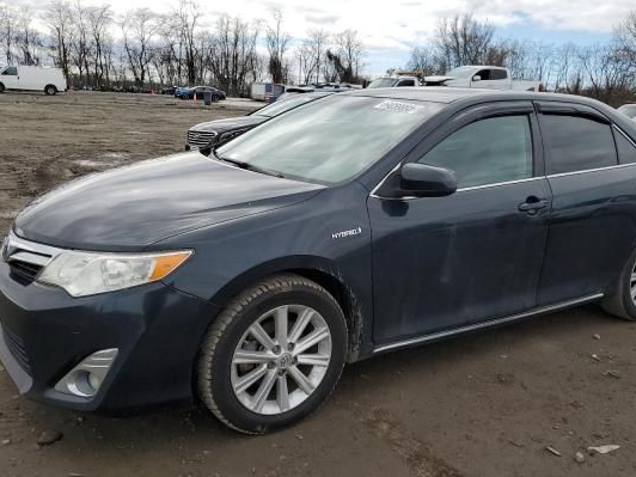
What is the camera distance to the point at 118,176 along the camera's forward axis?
3509 millimetres

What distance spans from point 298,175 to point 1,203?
19.0 ft

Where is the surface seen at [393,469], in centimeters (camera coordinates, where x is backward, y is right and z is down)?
(-270, 34, 103)

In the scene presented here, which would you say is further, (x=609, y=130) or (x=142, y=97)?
(x=142, y=97)

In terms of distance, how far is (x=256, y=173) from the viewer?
135 inches

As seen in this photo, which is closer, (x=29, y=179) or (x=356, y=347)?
(x=356, y=347)

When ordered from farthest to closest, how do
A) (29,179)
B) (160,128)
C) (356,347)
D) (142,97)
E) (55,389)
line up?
(142,97), (160,128), (29,179), (356,347), (55,389)

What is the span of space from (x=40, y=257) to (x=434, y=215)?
6.23 ft

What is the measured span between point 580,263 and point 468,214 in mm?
1149

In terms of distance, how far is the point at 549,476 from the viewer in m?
2.69

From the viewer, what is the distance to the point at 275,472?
8.70ft

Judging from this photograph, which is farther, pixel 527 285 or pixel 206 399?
pixel 527 285

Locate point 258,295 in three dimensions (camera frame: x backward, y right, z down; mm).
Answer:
(-2734, -262, 255)

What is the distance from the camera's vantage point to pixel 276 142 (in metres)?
3.89

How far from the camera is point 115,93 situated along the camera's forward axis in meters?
67.6

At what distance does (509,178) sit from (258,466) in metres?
2.14

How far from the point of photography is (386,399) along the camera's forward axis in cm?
330

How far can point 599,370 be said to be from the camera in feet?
12.5

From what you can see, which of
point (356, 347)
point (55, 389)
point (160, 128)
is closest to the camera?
point (55, 389)

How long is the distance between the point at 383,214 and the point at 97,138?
48.9 feet

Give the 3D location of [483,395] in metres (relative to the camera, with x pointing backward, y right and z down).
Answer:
(-3.40, 0.93, 0.88)

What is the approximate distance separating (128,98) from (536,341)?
5371 centimetres

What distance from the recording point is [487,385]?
351cm
